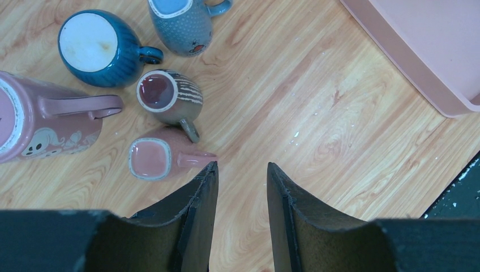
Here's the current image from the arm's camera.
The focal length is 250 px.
[request] To approach the pink dotted mug at x=52, y=115 from its side facing away from the gripper, should you come in from the left or right, in the camera's view?
[A] left [B] right
[reply] A
[request] Which way does the pink dotted mug at x=52, y=115 travel if it's shoved inward, toward the photo's middle, right or left?
[A] left [B] right
[reply] B
[request] If the arm reached for the image centre instead of the blue mug at x=105, y=56, which way would it need to shift to reach the blue mug at x=105, y=56, left or right?
[A] left [B] right
[reply] A
[request] Would a small pan to the right move the blue mug at x=105, y=56 closer to the edge of the picture?
[A] no [B] yes
[reply] B
[request] Using top-left origin pixel coordinates, which of the pink dotted mug at x=52, y=115 or the blue mug at x=105, y=56 has the minimum vertical coordinate?
[A] the pink dotted mug [B] the blue mug
[reply] B
